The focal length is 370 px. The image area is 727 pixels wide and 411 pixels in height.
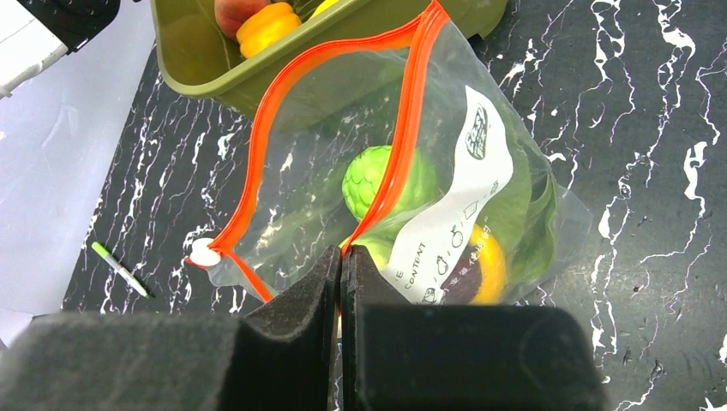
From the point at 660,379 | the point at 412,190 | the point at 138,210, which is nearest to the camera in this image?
the point at 412,190

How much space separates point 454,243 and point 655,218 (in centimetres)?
27.0

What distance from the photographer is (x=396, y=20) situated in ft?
1.090

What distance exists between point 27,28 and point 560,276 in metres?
0.462

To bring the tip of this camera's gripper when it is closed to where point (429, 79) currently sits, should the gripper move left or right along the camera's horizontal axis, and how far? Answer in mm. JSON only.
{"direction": "right", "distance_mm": 36}

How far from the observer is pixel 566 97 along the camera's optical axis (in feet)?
1.231

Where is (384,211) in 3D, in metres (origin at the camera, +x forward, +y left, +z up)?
(0.142, -0.008, -0.001)

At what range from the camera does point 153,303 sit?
1.797 ft

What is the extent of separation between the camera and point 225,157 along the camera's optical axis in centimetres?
54.9

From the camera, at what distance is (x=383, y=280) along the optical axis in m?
0.105

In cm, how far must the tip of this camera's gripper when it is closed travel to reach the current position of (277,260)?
8.1

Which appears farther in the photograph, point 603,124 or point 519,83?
point 519,83

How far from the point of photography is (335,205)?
24.4 cm

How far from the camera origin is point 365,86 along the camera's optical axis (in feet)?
0.718

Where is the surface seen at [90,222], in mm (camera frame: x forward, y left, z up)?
(652, 485, -23)

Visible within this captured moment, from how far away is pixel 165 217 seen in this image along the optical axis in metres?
0.574

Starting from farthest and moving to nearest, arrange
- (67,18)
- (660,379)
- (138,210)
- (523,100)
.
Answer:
(138,210) → (523,100) → (660,379) → (67,18)

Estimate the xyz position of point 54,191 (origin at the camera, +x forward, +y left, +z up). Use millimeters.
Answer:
(625, 527, 31)

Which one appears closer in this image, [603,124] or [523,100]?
[603,124]

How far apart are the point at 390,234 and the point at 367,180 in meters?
0.097

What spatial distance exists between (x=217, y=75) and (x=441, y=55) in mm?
391

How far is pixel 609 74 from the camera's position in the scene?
363 mm

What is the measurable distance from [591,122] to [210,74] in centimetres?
43.0

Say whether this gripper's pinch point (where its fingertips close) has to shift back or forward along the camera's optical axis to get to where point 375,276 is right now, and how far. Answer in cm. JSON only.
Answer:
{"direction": "back", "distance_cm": 4.0}

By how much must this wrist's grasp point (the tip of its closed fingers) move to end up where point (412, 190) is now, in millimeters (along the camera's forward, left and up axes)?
(3, -28, 25)

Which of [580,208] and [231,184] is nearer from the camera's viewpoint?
[580,208]

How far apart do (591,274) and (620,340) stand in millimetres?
58
